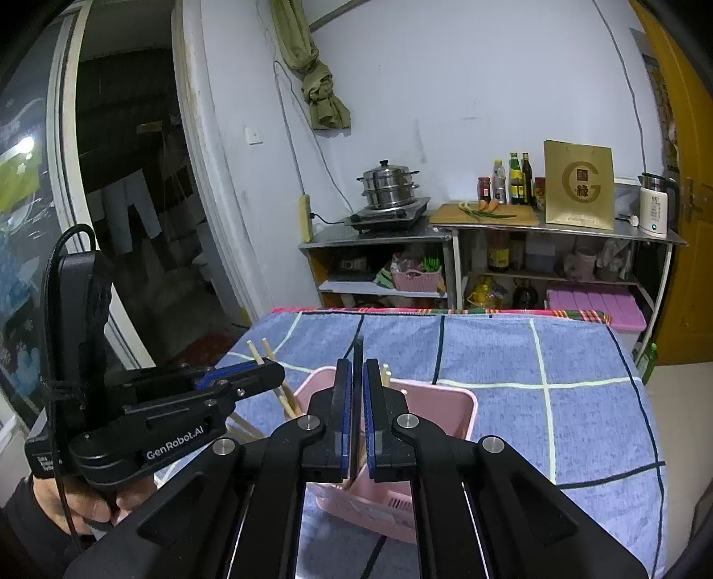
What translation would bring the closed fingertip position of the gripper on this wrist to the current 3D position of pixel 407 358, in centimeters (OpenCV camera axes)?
(8.5, 6.0, 30.1)

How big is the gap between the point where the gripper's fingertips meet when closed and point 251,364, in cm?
8.9

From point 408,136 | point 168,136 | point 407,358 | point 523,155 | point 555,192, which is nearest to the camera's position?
point 407,358

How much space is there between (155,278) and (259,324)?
294.5cm

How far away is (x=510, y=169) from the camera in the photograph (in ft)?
3.572

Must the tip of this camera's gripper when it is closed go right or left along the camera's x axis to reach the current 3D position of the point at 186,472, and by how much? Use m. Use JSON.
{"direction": "left", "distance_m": 0.046}

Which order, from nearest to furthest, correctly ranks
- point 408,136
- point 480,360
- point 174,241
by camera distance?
point 480,360 → point 408,136 → point 174,241

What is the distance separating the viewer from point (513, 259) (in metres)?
1.204

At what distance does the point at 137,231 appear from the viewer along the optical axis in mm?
1973

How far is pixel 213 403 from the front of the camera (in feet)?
0.381

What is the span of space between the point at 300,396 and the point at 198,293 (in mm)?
3481

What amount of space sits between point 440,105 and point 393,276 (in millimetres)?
943

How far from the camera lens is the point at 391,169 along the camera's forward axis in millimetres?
1135

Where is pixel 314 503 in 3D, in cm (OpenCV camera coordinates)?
(-4.5, 22.9, 24.3)

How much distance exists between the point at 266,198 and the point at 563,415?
4.128ft

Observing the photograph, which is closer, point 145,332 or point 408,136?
point 408,136

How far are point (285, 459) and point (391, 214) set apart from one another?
1157mm

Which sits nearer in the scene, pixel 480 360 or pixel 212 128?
pixel 480 360

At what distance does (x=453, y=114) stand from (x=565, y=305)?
3.532 feet

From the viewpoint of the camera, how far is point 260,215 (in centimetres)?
112.1

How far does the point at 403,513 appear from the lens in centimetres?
13.9

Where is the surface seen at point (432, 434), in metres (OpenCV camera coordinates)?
(0.023, 0.040, 0.071)

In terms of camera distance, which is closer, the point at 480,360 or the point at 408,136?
the point at 480,360

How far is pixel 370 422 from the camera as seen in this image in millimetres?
81

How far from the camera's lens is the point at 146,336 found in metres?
2.300

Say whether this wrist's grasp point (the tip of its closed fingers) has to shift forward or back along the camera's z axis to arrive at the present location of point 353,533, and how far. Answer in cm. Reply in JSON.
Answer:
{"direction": "forward", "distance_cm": 7.4}

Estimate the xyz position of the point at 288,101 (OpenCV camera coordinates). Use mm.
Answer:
(-349, -1045, 1149)
